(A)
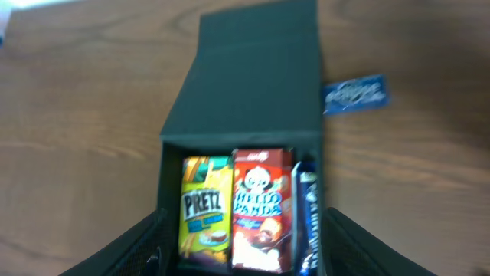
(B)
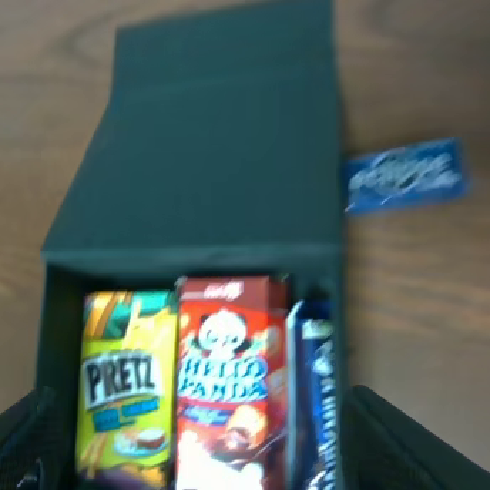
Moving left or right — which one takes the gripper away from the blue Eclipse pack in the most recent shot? Left
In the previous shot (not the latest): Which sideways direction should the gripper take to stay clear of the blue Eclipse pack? Left
